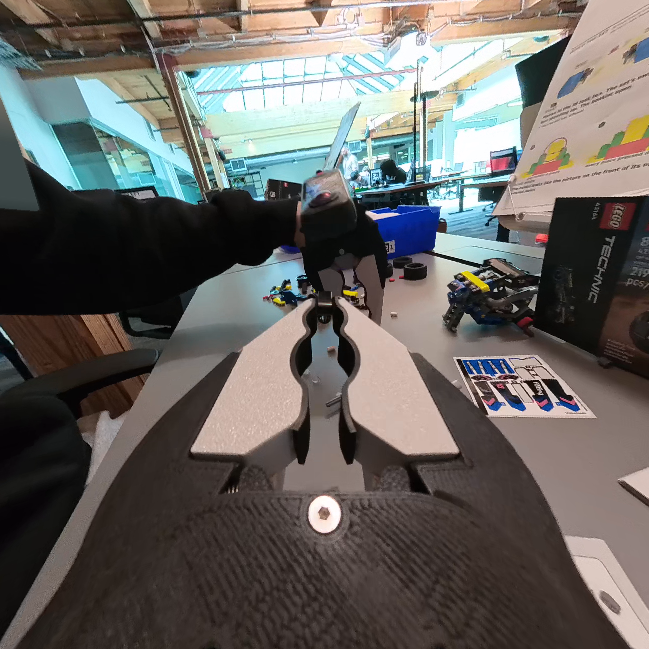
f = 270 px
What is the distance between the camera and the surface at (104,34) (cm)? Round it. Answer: Roughly 365 cm.
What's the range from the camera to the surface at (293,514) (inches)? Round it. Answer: Maybe 2 in.
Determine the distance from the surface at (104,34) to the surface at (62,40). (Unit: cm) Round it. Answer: About 52 cm apart.
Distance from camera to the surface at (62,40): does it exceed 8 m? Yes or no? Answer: No
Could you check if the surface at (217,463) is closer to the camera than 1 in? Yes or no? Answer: No
